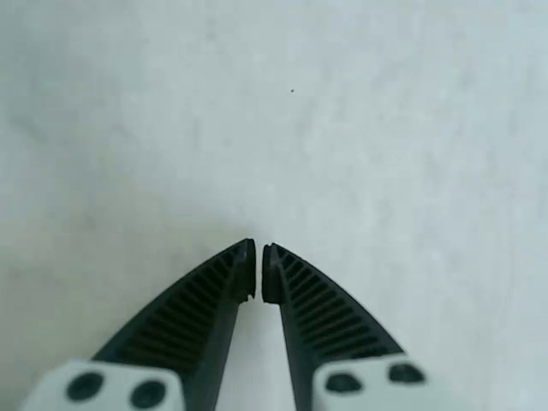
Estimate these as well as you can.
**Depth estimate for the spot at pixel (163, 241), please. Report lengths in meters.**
0.132

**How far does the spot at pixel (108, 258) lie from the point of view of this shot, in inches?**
5.2

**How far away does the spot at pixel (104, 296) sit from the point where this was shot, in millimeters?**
131

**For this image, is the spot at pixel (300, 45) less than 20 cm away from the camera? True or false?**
true

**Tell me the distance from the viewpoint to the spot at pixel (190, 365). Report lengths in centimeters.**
8.4

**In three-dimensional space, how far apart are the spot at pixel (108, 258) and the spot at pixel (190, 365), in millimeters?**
64

